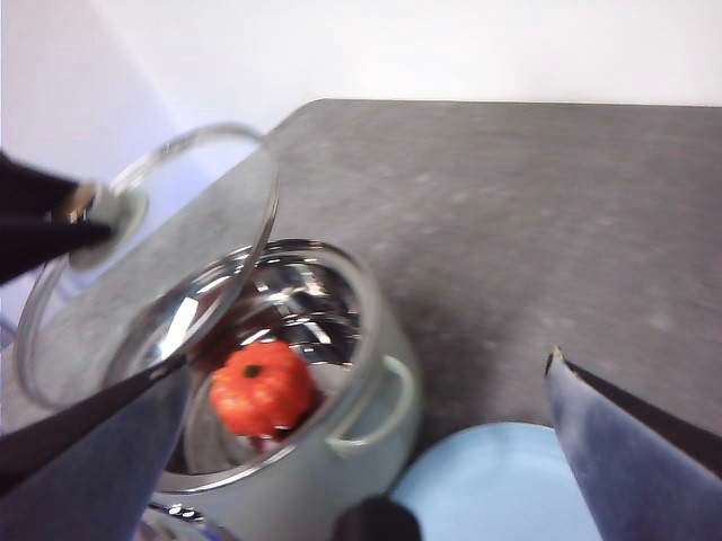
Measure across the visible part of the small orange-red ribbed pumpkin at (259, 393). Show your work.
Real span ≈ 7.9 cm
Edge pixels: (225, 426), (300, 356)
Span in the image = √((300 − 225)² + (426 − 356)²) = 103 px
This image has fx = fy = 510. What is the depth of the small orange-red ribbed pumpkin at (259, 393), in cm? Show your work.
Depth = focal length × real span ÷ span in the image = 510 × 7.9 ÷ 103 = 39.1 cm
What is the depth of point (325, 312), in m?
0.492
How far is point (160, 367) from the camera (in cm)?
11.4
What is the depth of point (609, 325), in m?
0.451
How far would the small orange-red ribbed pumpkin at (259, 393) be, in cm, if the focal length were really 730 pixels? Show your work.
Depth = focal length × real span ÷ span in the image = 730 × 7.9 ÷ 103 = 56.0 cm
